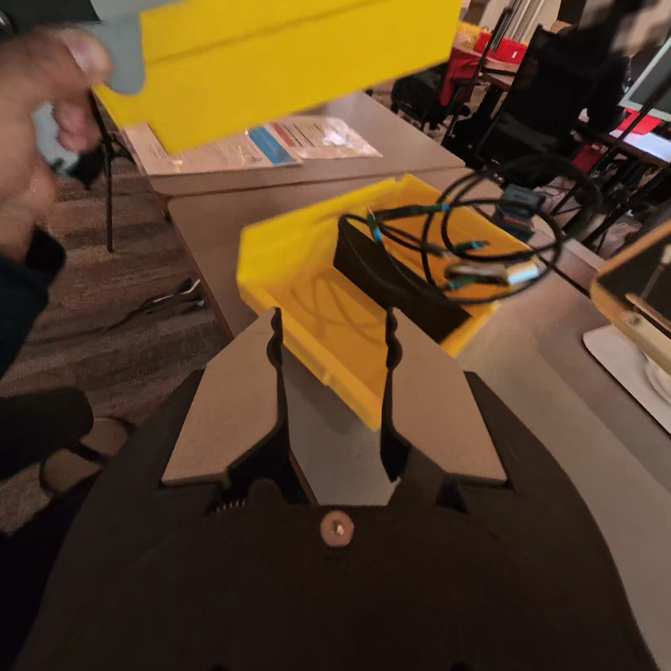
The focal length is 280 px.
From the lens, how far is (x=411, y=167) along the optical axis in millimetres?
682

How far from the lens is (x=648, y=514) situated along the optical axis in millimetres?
288

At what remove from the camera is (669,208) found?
1252 millimetres

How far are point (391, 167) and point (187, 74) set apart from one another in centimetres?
57.4

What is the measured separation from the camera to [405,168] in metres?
0.67

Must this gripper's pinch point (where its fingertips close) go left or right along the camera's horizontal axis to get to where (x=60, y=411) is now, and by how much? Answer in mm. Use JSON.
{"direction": "left", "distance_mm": 280}

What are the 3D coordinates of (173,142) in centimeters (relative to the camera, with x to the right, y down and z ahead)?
(-12.0, -14.4, 21.0)

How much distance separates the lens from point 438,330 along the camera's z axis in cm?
32.7

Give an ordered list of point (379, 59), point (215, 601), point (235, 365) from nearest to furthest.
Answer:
point (215, 601) < point (235, 365) < point (379, 59)

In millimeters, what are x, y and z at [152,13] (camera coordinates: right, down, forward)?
(-102, -179, 157)

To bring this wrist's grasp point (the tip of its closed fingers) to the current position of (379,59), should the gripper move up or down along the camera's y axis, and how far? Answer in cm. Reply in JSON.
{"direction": "up", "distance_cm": 21.0}

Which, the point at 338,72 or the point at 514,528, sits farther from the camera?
the point at 338,72

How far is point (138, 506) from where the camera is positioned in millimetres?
56

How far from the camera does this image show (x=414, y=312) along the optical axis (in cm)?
33.6

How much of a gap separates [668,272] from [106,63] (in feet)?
1.75

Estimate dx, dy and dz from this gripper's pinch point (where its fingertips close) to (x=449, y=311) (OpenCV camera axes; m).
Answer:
(0.123, -0.011, 0.150)

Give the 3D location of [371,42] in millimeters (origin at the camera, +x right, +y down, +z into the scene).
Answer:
(27, -224, 215)

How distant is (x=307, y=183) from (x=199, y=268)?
0.30 m

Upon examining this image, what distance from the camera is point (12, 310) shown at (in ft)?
0.62

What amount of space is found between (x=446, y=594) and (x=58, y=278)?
1.65 meters

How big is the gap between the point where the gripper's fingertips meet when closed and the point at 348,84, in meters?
0.21

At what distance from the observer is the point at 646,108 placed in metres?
1.29

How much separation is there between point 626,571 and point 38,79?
53.8cm

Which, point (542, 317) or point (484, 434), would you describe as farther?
point (542, 317)

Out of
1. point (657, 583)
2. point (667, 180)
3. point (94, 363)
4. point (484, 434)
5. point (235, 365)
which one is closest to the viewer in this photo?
point (484, 434)

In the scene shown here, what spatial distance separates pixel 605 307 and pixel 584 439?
0.17m
